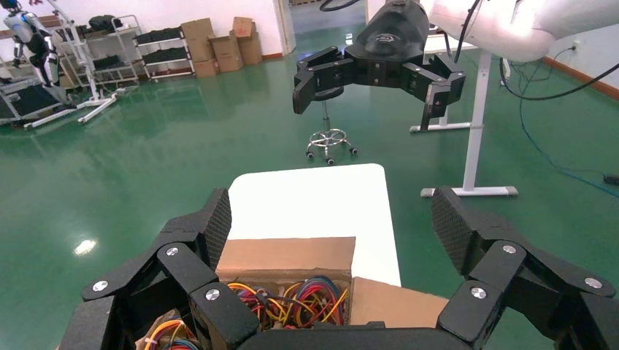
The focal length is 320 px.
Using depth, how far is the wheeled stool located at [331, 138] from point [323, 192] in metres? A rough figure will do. 1.3
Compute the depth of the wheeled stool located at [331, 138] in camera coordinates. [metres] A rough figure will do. 2.3
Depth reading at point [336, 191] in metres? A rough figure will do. 1.0
